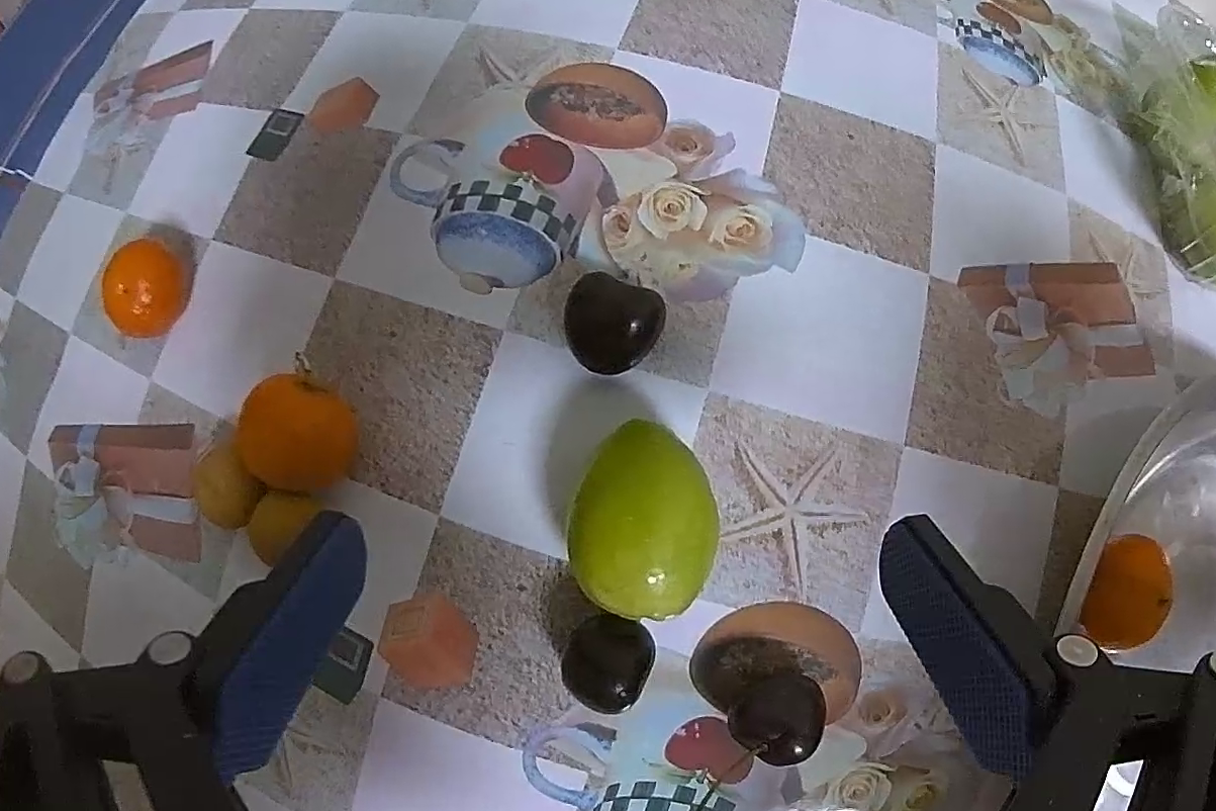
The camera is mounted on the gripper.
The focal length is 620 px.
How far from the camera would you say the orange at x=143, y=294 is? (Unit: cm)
17.5
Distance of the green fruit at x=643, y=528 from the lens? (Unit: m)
0.143
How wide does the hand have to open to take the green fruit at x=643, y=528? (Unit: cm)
3.8
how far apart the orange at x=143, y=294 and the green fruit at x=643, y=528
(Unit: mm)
188
